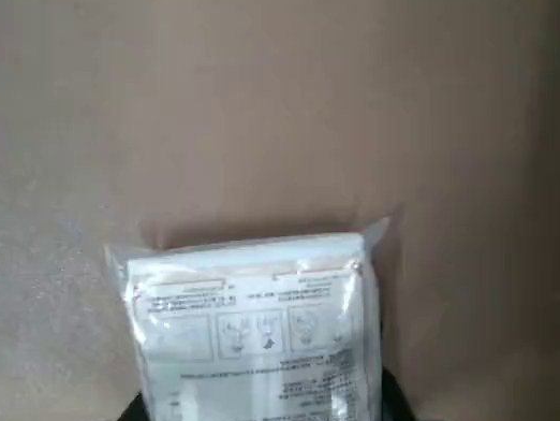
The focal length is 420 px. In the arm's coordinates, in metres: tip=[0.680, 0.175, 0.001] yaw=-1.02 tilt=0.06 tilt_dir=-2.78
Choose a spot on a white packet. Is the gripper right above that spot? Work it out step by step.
White packet: pixel (259, 356)
Spot straight below the gripper: (275, 383)
Error right in the image ~ -0.001 m
Error up in the image ~ 0.029 m
Image right, in the arm's axes = (cos(yaw), sin(yaw)) = (cos(-1.02), sin(-1.02)) = (0.523, -0.852)
Image up, in the arm's axes = (-sin(yaw), cos(yaw)) = (0.852, 0.523)
Move = error right * image right + error up * image up = -0.001 * (0.523, -0.852) + 0.029 * (0.852, 0.523) = (0.024, 0.016) m
New position = tip + move = (0.680, 0.175) + (0.024, 0.016) = (0.704, 0.191) m
Distance to move = sqrt(0.024**2 + 0.016**2) = 0.029 m
Lined up (within 0.02 m)? 0.029 >= 0.02, so no
